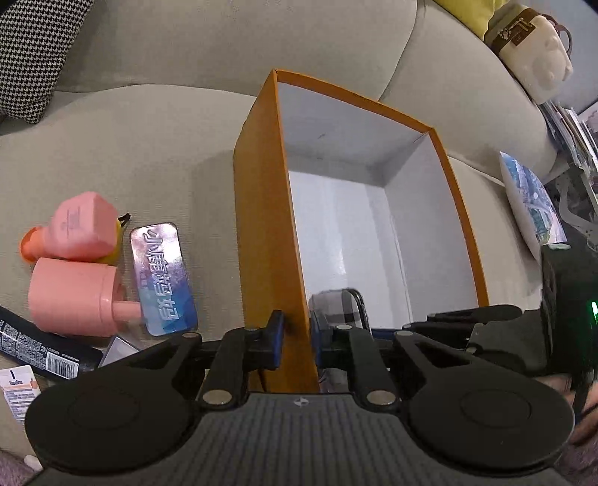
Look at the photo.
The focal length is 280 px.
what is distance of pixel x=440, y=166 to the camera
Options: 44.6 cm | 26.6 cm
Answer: 26.6 cm
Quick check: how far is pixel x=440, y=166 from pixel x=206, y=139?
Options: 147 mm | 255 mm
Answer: 255 mm
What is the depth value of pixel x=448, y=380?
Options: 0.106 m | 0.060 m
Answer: 0.060 m
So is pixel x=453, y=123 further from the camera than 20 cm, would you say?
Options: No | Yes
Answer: Yes
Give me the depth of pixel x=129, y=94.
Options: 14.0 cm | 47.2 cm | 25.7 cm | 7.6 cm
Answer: 25.7 cm
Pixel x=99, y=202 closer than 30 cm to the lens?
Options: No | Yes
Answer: Yes
